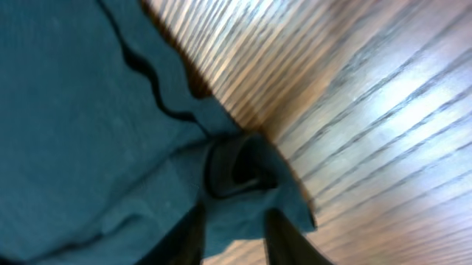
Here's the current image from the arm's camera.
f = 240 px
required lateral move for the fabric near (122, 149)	left
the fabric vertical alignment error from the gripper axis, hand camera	0.6 cm up
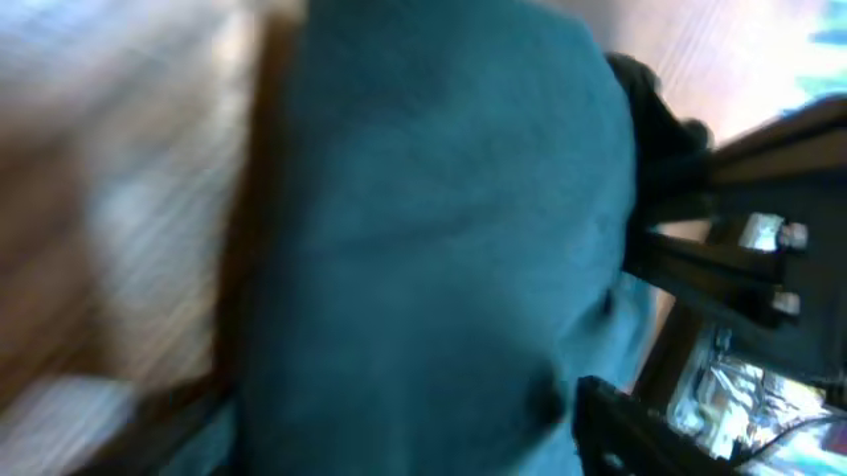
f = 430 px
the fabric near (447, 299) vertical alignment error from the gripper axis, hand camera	1.9 cm up
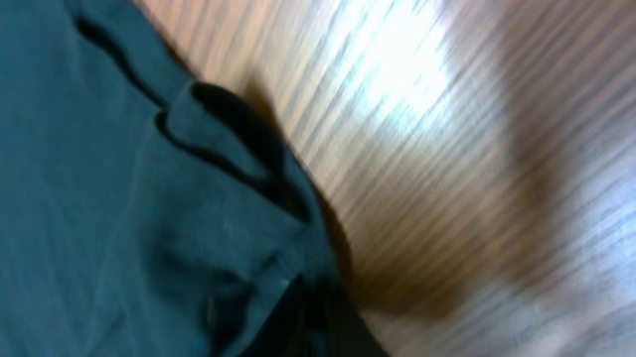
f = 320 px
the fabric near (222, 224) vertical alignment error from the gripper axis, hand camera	1.5 cm up
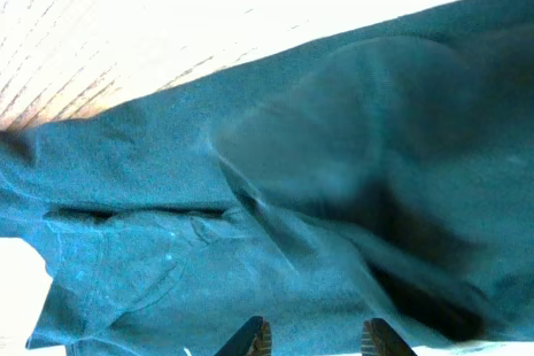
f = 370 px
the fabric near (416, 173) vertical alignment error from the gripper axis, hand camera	2.1 cm up
